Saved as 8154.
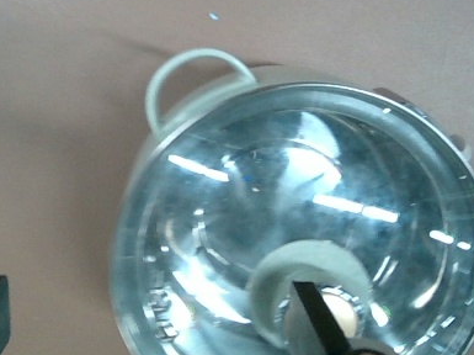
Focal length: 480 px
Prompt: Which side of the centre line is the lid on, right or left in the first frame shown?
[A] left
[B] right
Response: B

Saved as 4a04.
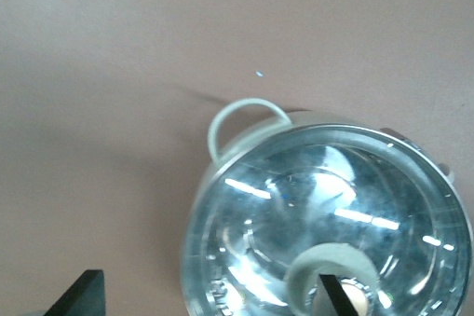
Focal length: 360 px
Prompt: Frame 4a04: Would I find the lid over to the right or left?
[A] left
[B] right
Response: B

